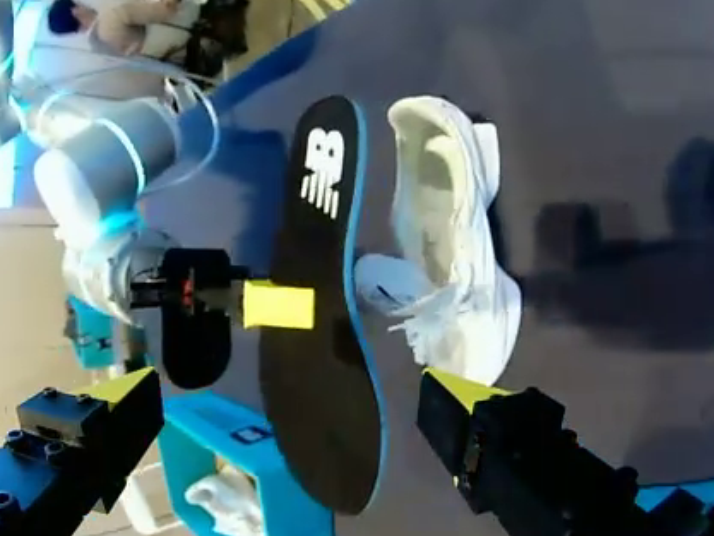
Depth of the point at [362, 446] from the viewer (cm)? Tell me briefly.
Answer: The depth is 17.9 centimetres.
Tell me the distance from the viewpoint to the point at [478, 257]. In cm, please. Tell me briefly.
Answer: Roughly 28.9 centimetres.
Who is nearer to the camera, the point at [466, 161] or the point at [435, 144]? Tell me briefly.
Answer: The point at [466, 161] is closest.
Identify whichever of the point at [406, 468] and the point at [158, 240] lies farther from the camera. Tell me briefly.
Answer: That's the point at [406, 468].
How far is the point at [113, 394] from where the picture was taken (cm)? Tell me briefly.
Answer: The depth is 7.8 centimetres.
